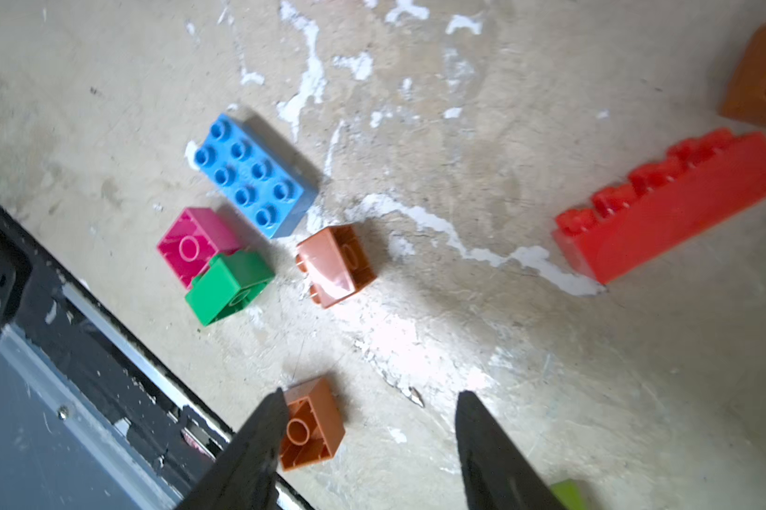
Turn the picture upside down. Is the long red brick at column 675, row 209 now to the left or right of the orange-brown brick at column 310, row 429?
left
If this photo were printed on clear film and viewed from the front, would the long red brick at column 675, row 209 be on the right or left of the orange-brown brick at column 310, row 429?
right
